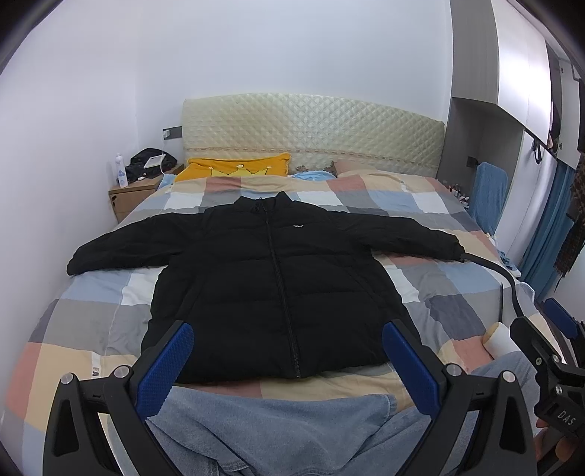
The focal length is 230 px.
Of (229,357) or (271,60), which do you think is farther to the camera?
(271,60)

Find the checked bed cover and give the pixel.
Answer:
[87, 315]

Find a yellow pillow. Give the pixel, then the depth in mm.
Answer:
(236,166), 1239 mm

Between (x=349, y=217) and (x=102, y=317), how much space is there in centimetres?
83.3

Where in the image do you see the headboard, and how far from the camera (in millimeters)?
(310, 129), 1309 millimeters

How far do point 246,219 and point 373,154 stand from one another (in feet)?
3.393

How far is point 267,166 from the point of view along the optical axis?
122.4cm

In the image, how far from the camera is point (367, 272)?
0.558 metres

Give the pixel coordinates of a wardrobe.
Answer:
(515, 88)

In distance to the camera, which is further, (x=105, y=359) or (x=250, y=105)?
(x=250, y=105)

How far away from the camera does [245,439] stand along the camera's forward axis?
0.185 meters

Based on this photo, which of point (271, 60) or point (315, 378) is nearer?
point (315, 378)

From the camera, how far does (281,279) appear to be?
0.504 metres

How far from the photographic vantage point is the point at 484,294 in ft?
1.775

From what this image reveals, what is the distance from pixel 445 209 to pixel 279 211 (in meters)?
0.920

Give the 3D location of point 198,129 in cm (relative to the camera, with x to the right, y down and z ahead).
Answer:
(-61.0, -71.9, 129.2)

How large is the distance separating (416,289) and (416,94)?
142.5 cm

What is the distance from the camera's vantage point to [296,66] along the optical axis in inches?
46.01

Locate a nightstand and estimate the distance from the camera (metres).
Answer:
(136, 192), 1.179 metres

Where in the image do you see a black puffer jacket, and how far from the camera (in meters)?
[262,278], 0.512 meters

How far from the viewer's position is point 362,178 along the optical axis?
116.0 centimetres

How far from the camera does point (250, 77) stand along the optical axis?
1206 mm

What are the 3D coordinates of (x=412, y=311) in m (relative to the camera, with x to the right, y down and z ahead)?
(0.300, 0.177, 0.494)
